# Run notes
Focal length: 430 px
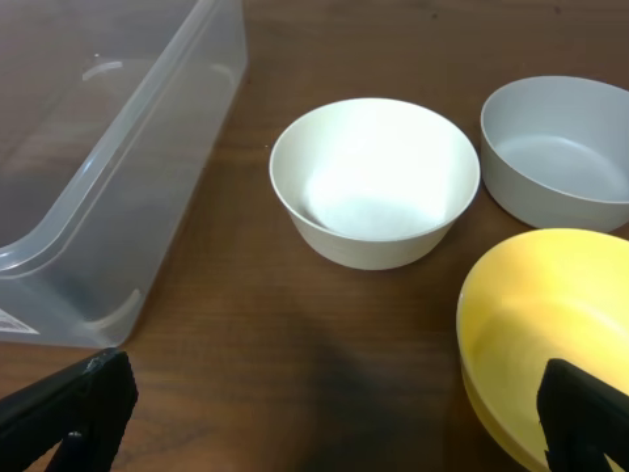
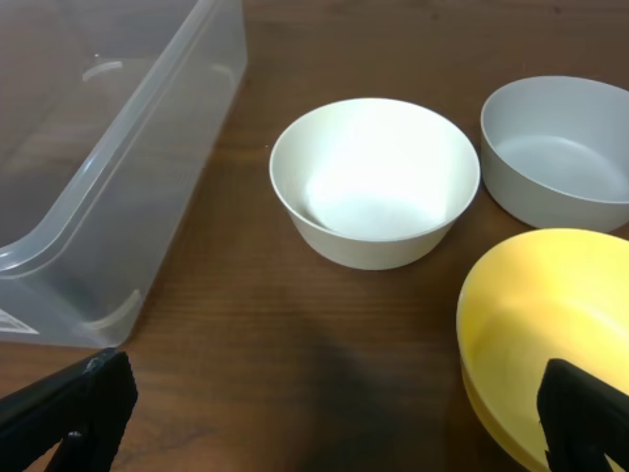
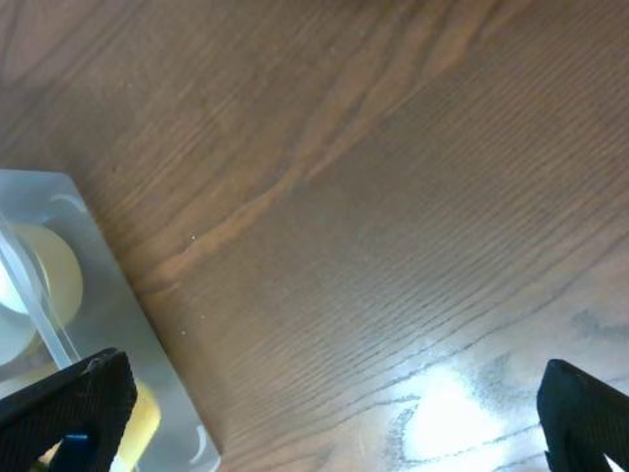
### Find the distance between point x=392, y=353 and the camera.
The z-distance from the camera to point x=392, y=353 is 12.5 inches.

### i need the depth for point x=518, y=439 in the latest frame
The camera is separated from point x=518, y=439 in the latest frame by 11.7 inches.

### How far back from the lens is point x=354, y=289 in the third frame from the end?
The distance between the lens and point x=354, y=289 in the third frame from the end is 9.8 inches.

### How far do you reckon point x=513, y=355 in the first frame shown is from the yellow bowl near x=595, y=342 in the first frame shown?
The estimated distance from the yellow bowl near x=595, y=342 in the first frame shown to point x=513, y=355 in the first frame shown is 1.8 inches.

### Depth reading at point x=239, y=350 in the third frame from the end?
From where the picture was taken, point x=239, y=350 in the third frame from the end is about 9.1 inches away.

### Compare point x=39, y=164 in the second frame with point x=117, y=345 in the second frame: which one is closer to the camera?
Between point x=39, y=164 in the second frame and point x=117, y=345 in the second frame, the one closer to the camera is point x=117, y=345 in the second frame.

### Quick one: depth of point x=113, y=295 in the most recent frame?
In camera coordinates, point x=113, y=295 in the most recent frame has a depth of 14.7 inches.

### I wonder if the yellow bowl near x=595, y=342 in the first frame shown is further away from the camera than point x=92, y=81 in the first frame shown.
No

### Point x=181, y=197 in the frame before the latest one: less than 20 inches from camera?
Yes

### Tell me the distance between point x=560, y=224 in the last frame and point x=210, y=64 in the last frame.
Measured in 3D, the distance from point x=560, y=224 in the last frame to point x=210, y=64 in the last frame is 10.8 inches.

